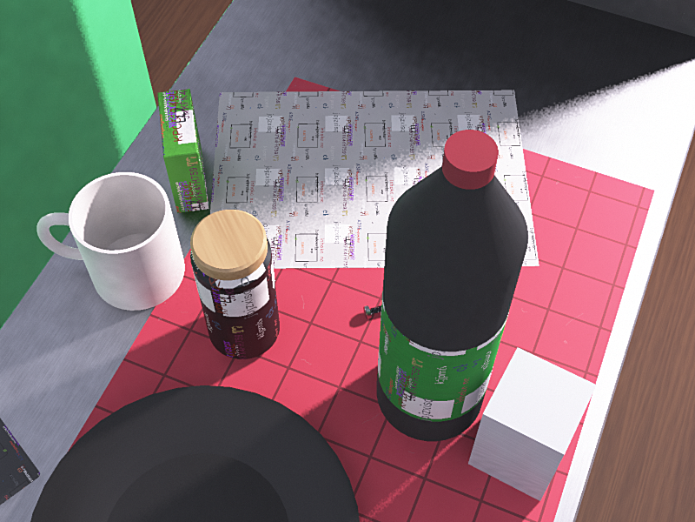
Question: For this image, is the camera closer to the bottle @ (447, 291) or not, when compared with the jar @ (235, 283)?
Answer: yes

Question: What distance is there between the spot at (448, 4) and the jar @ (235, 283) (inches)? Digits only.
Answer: 19.1

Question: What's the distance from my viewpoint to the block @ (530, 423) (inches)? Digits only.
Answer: 26.6

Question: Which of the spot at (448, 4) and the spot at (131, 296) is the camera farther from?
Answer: spot at (448, 4)

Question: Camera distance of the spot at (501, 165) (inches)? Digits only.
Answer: 36.3

